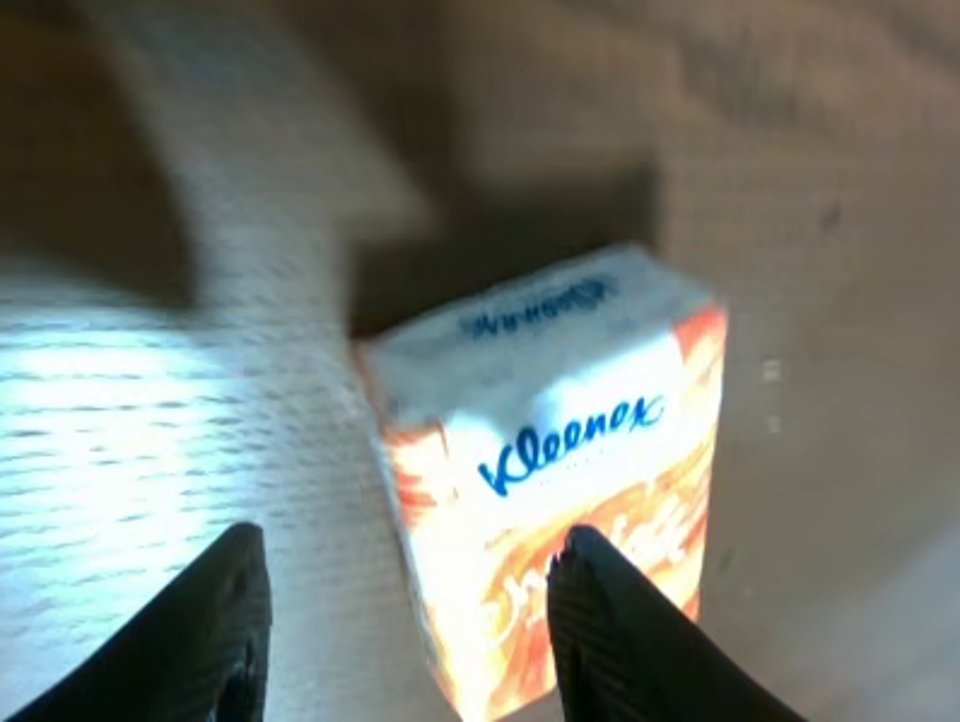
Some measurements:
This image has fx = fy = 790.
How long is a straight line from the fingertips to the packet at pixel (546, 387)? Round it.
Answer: 3 cm
